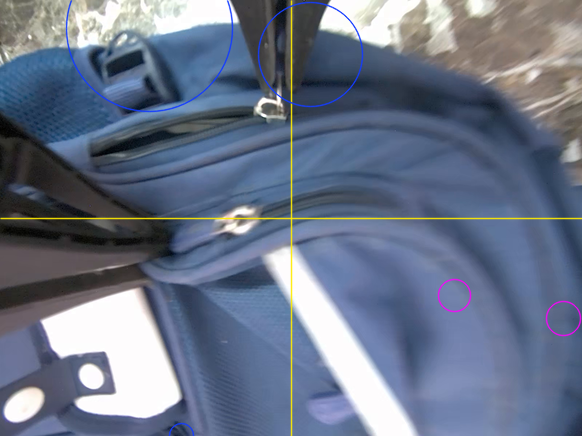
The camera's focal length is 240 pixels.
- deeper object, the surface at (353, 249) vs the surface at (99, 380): the surface at (99, 380)
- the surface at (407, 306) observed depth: 8.7cm
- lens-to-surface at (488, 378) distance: 8.6cm
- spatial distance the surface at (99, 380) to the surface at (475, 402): 16.6cm
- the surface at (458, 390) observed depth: 8.9cm
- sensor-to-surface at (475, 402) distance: 8.9cm
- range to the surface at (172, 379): 11.3cm
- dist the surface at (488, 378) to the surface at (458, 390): 1.1cm
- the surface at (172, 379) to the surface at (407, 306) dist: 10.9cm
